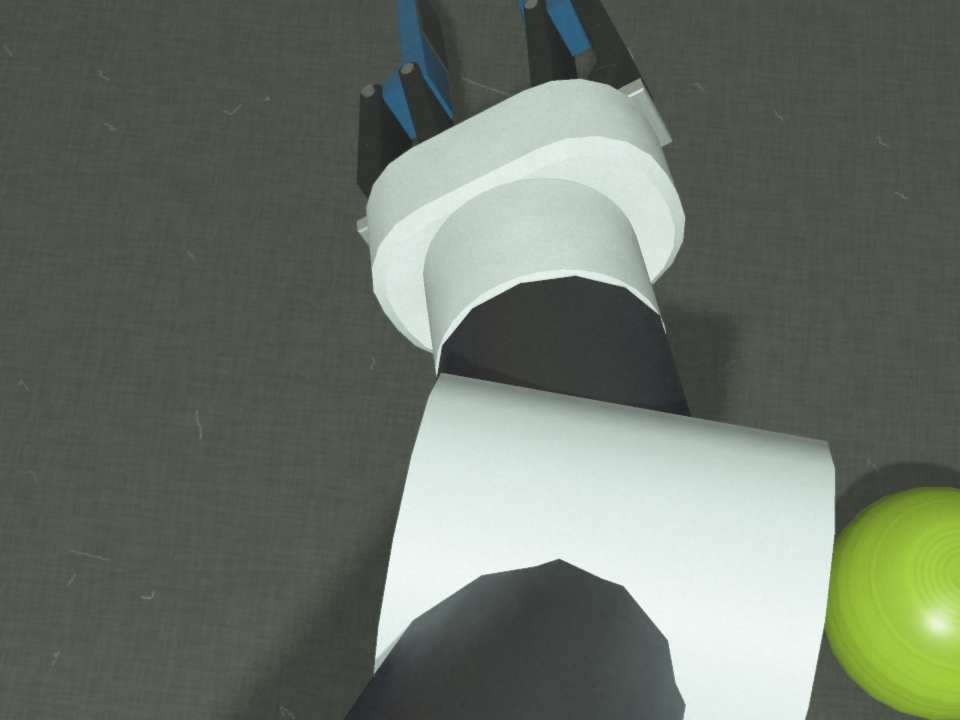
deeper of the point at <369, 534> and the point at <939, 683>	point at <369, 534>
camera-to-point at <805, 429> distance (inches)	23.5
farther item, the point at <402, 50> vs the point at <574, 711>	point at <402, 50>
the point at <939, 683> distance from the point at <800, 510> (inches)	8.9
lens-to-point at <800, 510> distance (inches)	12.0
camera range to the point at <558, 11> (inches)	19.1
